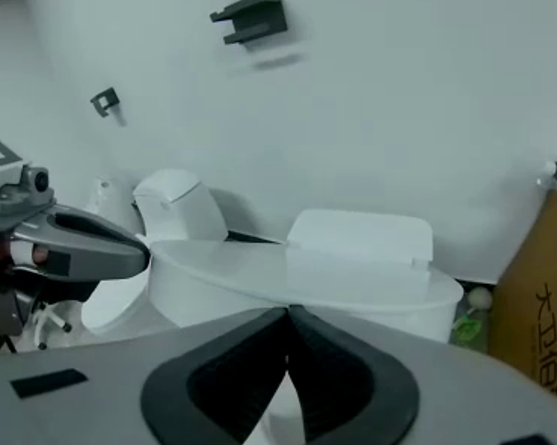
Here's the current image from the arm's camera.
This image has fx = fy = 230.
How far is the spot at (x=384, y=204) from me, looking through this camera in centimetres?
73.1 cm
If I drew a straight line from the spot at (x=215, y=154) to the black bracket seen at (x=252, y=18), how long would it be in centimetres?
59.6 cm
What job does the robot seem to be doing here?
It seems to be doing something with a white toilet, perhaps its lid, but the exact task isn't clear.
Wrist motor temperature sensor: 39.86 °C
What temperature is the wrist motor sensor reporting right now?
39.86 °C
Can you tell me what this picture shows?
A gripper's view of a bathroom-like space with white toilet fixtures, a pale wall with black brackets on it, and a brown box on the right.
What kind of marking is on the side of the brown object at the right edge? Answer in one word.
Writing
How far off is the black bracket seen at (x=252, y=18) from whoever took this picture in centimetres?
47.9 cm
